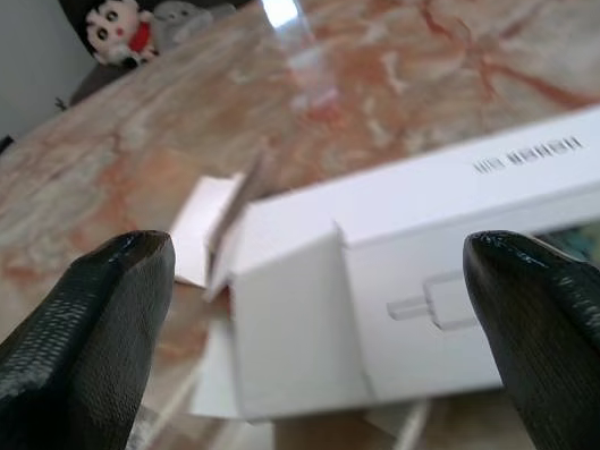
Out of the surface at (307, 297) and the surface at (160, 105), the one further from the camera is the surface at (160, 105).
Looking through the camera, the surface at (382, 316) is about 6.8 inches away.
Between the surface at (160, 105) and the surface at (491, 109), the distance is 17.6 inches.
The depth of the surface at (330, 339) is 6.3 inches.
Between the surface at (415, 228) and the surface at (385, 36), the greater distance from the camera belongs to the surface at (385, 36).
